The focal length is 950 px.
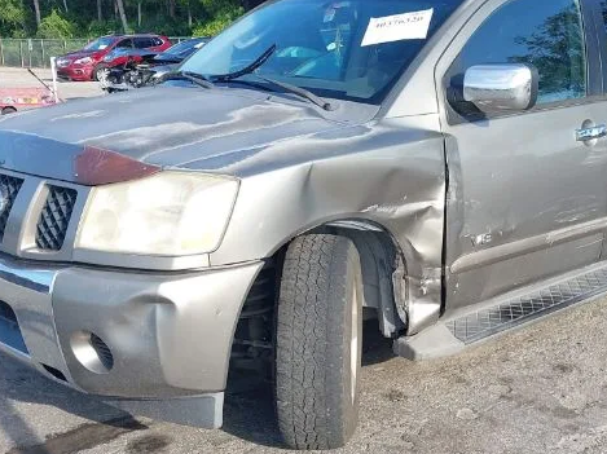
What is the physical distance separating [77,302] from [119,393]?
14.5 inches

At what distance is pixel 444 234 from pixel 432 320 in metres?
0.36

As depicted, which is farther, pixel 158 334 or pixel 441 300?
pixel 441 300

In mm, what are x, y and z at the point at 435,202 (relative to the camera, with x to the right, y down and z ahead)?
(525, -98, 3761)

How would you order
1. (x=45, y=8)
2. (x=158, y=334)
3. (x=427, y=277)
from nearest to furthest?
(x=158, y=334) < (x=427, y=277) < (x=45, y=8)

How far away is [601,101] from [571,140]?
1.24 feet

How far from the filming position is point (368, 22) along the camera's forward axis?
171 inches

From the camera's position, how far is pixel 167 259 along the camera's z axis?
3145 millimetres

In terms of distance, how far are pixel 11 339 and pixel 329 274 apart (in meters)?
1.21

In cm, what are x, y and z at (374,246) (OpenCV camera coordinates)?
(29, 8, 381)

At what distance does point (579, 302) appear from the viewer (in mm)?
4400

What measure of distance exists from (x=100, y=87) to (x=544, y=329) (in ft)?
84.6

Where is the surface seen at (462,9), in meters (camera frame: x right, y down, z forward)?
(0.69, -0.94, 4.11)

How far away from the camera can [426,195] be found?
373 cm

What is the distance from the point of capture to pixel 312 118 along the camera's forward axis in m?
3.80

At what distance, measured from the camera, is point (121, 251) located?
3.19 m

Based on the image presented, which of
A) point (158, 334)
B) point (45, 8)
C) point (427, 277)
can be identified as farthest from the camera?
point (45, 8)

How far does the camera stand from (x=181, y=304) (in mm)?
3118

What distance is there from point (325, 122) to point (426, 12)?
82 centimetres

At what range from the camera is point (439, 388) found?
4315mm

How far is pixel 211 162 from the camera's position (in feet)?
10.6

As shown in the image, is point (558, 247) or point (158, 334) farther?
point (558, 247)

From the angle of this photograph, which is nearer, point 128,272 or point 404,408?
point 128,272
